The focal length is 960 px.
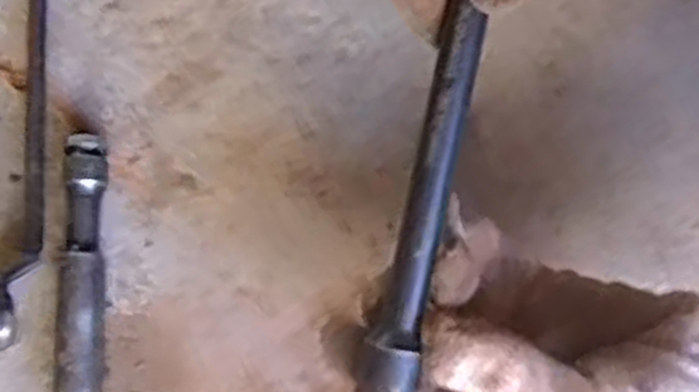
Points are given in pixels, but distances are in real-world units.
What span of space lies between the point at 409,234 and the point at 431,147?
35mm

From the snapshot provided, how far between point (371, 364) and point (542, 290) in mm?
85

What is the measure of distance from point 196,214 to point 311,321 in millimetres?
80

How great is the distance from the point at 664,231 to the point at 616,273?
3.4 centimetres

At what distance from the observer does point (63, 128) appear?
1.595 feet

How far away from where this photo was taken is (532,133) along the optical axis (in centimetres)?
50.8

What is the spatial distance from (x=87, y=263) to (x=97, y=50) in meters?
0.123

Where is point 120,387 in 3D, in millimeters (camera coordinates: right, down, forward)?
(-112, 94, 458)

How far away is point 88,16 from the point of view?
1.675 ft

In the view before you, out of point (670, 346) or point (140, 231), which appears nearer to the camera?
point (670, 346)

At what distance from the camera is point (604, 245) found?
0.502 m

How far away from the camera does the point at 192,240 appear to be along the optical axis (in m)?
0.481

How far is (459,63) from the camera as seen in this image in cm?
37.8

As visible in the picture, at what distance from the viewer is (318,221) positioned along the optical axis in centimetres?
48.9

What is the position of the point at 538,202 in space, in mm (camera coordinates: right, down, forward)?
(95, 4, 504)

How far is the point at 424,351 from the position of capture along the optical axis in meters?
0.383

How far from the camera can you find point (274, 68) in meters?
0.514

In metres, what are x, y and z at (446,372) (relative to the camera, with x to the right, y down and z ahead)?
(0.038, 0.069, 0.379)

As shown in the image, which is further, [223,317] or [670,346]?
[223,317]

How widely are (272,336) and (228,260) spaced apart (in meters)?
0.044
